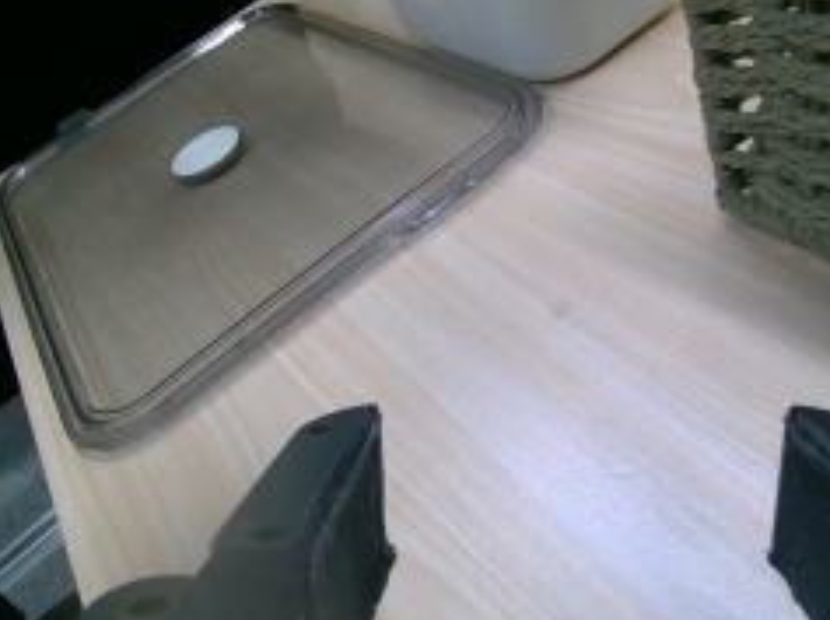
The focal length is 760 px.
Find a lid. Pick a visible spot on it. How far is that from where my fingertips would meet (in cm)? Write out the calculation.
Where the fingertips would meet: at (573, 455), depth ≈ 11.2 cm
Lid: at (299, 141), depth ≈ 33.4 cm
Forward = object depth − fingertip depth = 33.4 − 11.2 = 22.2 cm
Right of the fingertips ≈ -10.3 cm
Down from the fingertips ≈ -12.5 cm
Straight-line distance = √(forward² + right² + down²) = √(22.2² + (-10.3)² + (-12.5)²) = 27.5 cm
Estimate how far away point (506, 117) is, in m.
0.280
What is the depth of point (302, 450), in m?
0.091
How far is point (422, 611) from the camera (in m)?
0.167
